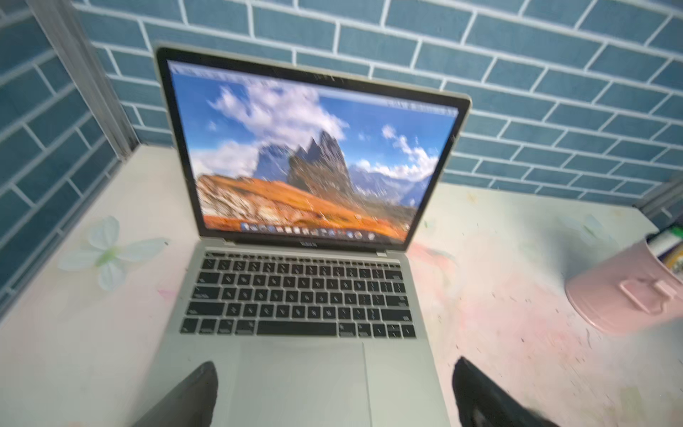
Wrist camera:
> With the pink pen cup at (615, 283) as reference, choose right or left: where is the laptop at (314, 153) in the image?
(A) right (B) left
(B)
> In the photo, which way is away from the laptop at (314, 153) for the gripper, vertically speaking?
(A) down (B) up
(A)
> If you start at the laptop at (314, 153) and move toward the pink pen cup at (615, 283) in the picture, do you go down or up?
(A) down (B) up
(A)
